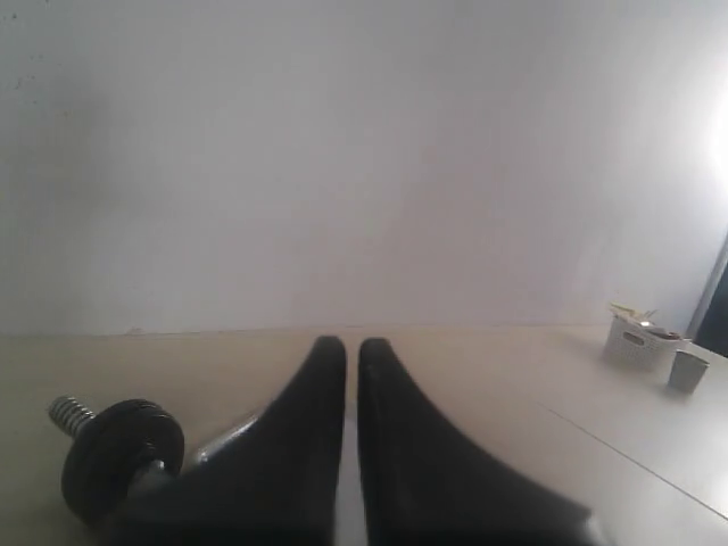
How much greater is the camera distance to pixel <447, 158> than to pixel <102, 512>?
~62.2 centimeters.
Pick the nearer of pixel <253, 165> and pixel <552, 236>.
Pixel <253, 165>.
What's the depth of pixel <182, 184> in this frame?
~71.7 centimeters.
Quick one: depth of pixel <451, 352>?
~110.1 centimeters.
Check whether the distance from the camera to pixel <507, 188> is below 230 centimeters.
Yes.
